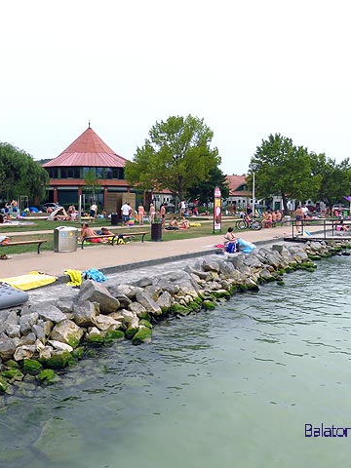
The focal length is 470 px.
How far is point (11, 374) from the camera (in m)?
7.250
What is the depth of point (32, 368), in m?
7.578
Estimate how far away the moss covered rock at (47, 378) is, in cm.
732.4
